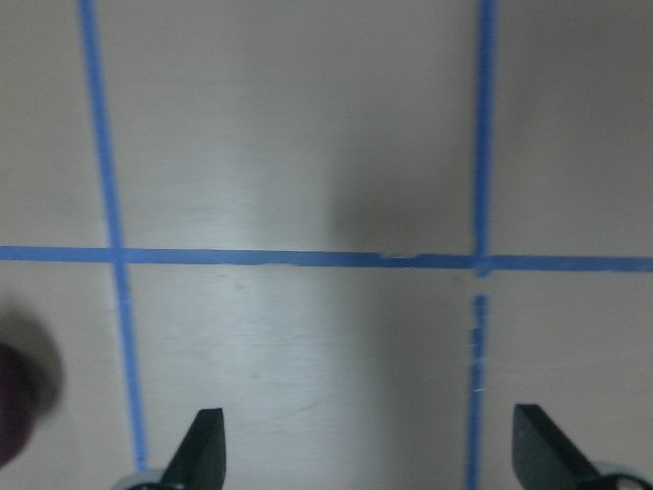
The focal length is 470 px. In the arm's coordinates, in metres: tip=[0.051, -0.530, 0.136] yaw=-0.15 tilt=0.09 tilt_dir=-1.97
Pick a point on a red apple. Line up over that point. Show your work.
Red apple: pixel (16, 387)
Spot straight below the gripper: (355, 289)
Gap right in the picture ≈ -0.223 m
Gap up in the picture ≈ -0.061 m
Picture right, in the arm's axes = (cos(yaw), sin(yaw)) = (cos(-0.15), sin(-0.15)) = (0.989, -0.149)
Picture up, in the arm's axes = (-sin(yaw), cos(yaw)) = (0.149, 0.989)
Move = gap right · picture right + gap up · picture up = -0.223 · (0.989, -0.149) + (-0.061) · (0.149, 0.989) = (-0.230, -0.027) m
Target = tip + move = (0.051, -0.530) + (-0.230, -0.027) = (-0.179, -0.557) m
Distance to move = √((-0.230)² + (-0.027)²) = 0.232 m
Already lined up (within 0.02 m)? 0.232 ≥ 0.02, so no
